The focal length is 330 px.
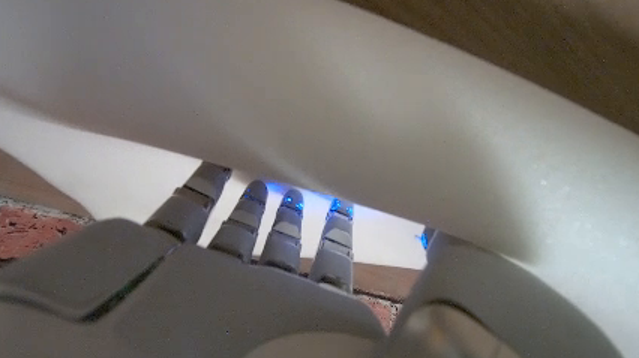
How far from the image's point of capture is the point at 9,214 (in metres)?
0.342

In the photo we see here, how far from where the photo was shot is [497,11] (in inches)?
4.59

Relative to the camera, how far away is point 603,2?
0.112m

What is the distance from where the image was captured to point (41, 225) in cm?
35.4

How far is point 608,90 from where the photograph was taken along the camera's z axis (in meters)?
0.142

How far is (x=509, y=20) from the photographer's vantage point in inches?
4.69

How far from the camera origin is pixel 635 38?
121mm

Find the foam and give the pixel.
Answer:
(345, 102)

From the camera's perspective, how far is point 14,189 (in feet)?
1.045

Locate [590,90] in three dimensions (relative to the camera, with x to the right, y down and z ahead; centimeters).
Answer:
(11.1, -3.3, 14.2)
